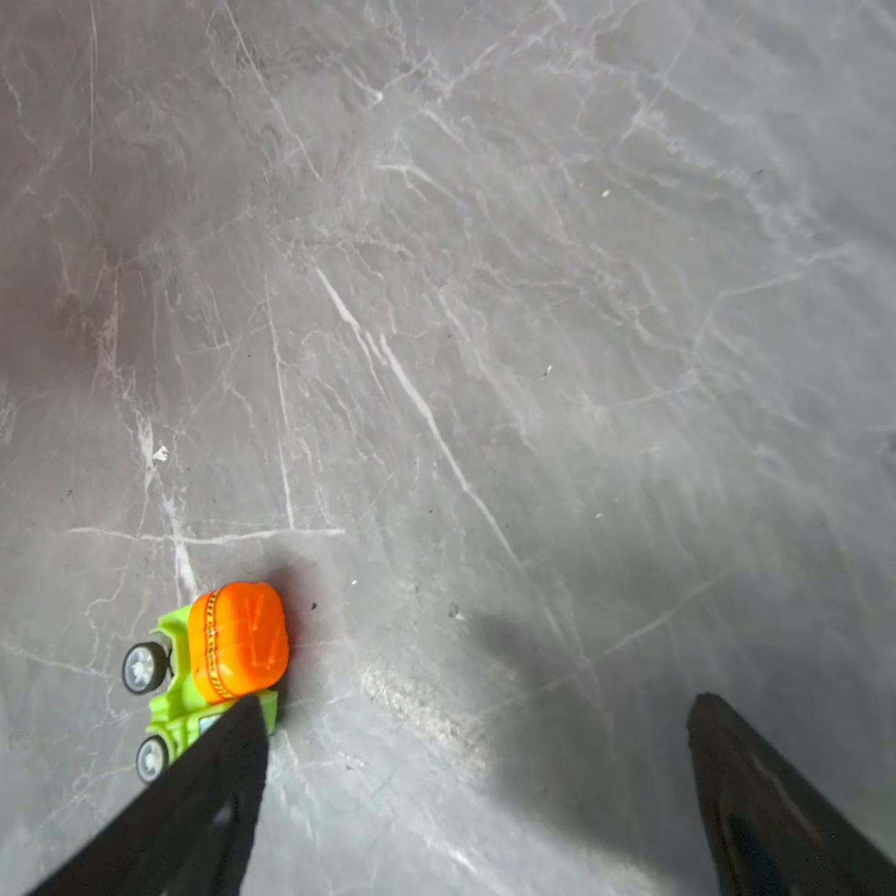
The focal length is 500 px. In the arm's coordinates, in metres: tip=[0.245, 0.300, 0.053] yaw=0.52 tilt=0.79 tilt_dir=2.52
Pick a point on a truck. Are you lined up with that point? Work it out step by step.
Truck: pixel (220, 659)
Spot straight below the gripper: (530, 675)
Gap right in the image ~ -0.080 m
Gap up in the image ~ 0.003 m
Image right, in the arm's axes = (cos(yaw), sin(yaw)) = (cos(0.52), sin(0.52)) = (0.868, 0.497)
Image up, in the arm's axes = (-sin(yaw), cos(yaw)) = (-0.497, 0.868)
Move = gap right * image right + gap up * image up = -0.080 * (0.868, 0.497) + 0.003 * (-0.497, 0.868) = (-0.071, -0.037) m
Target = tip + move = (0.245, 0.300) + (-0.071, -0.037) = (0.174, 0.263) m
Length of the move = sqrt((-0.071)**2 + (-0.037)**2) = 0.080 m
Lined up (within 0.02 m)? 0.080 >= 0.02, so no
